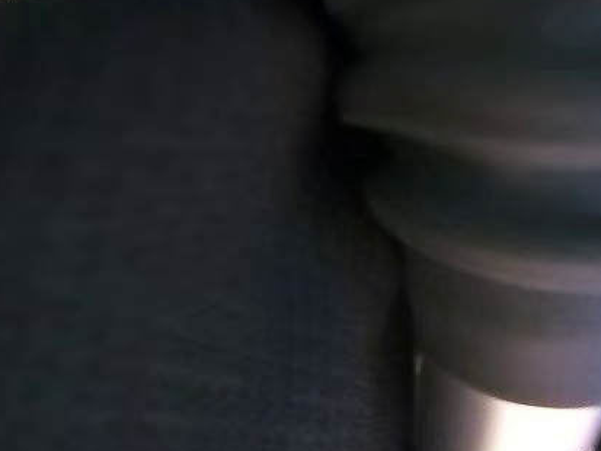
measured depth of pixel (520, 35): 5.0 cm
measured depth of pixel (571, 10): 4.7 cm
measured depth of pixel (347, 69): 6.4 cm
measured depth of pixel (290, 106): 6.4 cm
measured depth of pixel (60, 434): 4.4 cm
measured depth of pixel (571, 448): 6.8 cm
